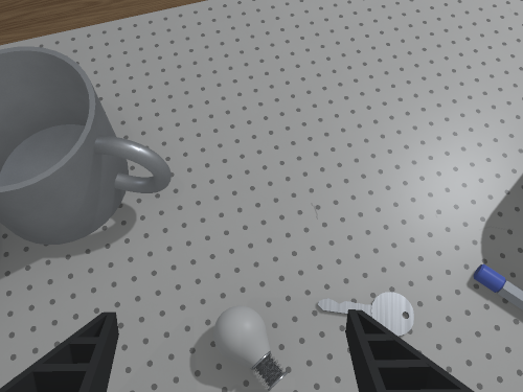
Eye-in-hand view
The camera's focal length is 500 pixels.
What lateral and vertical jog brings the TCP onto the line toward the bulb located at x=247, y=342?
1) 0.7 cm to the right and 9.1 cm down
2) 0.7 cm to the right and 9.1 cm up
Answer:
1)
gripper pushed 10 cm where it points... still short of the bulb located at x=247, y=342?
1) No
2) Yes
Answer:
1)
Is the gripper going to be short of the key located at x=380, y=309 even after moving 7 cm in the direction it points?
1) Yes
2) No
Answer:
1)
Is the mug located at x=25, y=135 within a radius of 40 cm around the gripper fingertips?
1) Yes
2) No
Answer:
1)
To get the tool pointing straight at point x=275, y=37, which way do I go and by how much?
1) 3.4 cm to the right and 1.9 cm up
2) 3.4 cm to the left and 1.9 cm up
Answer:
1)
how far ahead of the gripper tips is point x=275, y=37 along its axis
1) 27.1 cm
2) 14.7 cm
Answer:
1)
